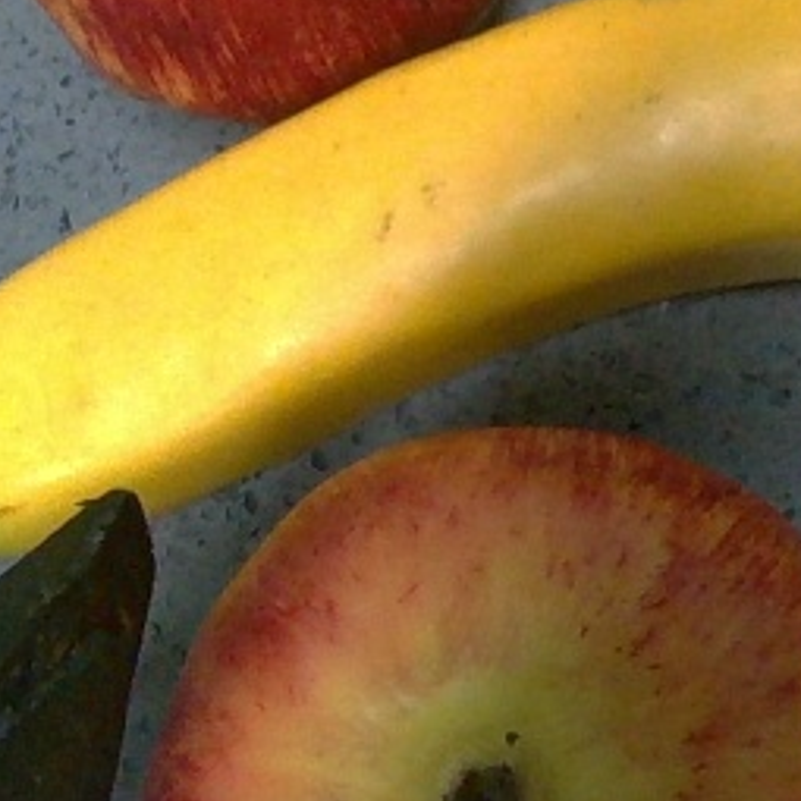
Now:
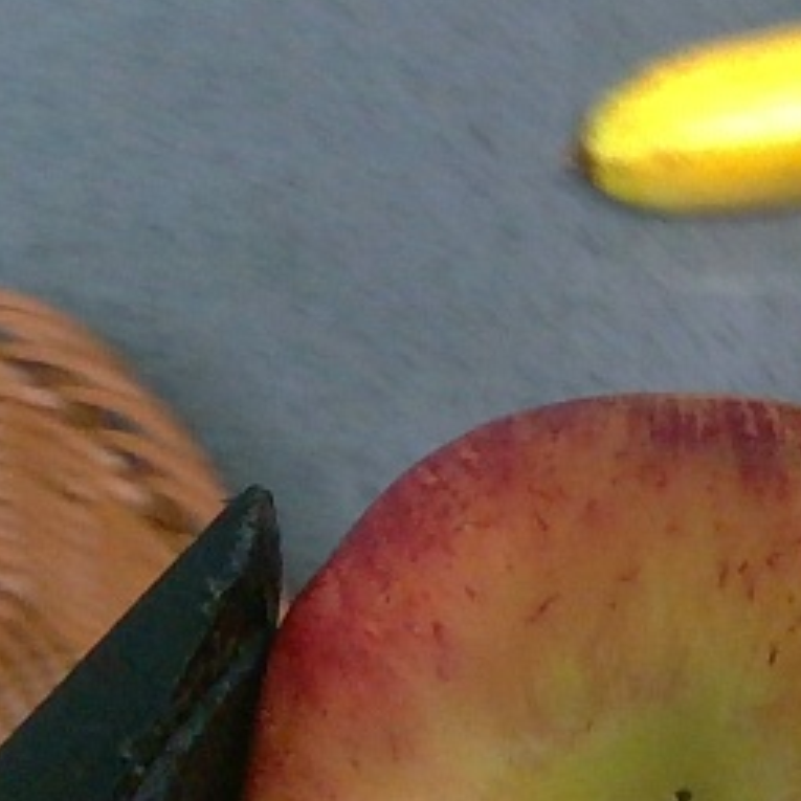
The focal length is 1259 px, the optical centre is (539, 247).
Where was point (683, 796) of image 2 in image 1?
moved
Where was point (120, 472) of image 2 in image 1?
out of view
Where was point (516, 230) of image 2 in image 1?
out of view
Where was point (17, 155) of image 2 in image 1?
out of view
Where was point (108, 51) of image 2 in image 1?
out of view
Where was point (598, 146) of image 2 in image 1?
out of view
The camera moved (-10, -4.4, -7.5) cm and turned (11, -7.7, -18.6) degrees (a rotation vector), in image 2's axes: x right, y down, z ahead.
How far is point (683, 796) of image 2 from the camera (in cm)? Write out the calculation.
In image 1: it moved, so can't triangulate
Depth ≈ 7.4 cm
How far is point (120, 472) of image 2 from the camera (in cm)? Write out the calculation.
In image 1: out of view, so can't triangulate
Depth ≈ 21.2 cm
